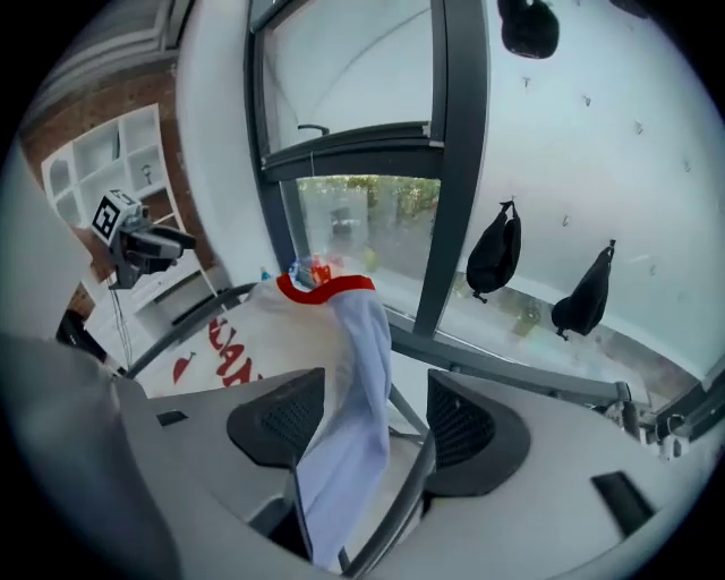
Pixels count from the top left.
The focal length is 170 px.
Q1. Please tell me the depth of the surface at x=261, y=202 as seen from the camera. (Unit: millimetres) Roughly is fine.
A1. 763

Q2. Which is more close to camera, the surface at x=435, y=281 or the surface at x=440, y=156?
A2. surface at x=440, y=156

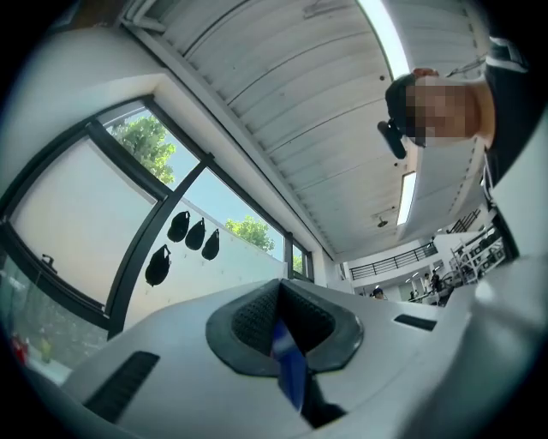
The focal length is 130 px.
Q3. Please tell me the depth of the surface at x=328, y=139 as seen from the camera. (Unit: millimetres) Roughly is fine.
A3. 1306

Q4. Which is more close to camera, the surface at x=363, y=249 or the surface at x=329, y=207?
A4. surface at x=329, y=207

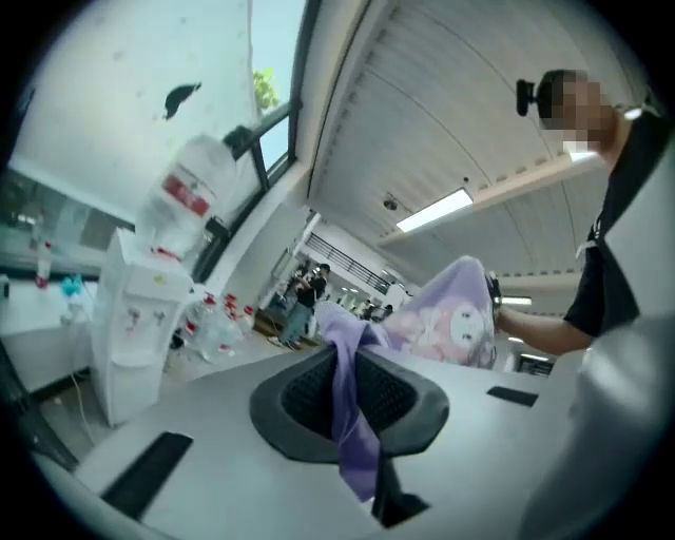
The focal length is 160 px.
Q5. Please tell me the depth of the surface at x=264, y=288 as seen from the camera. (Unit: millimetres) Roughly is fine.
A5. 2037

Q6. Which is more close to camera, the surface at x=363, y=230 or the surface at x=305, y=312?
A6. surface at x=305, y=312

